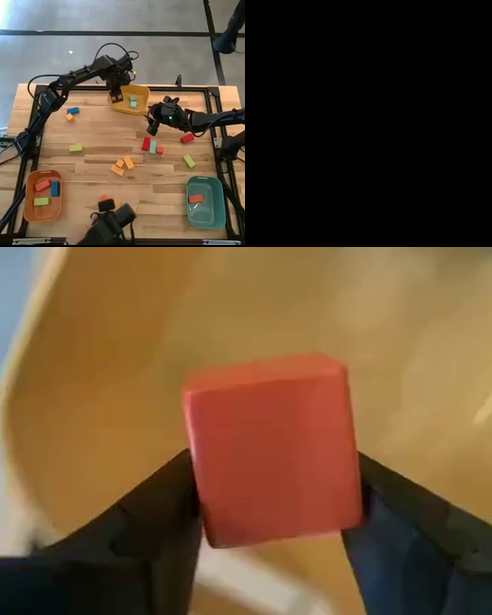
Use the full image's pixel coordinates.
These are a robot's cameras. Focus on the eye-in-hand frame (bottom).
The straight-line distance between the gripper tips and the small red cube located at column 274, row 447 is 1.3 inches.
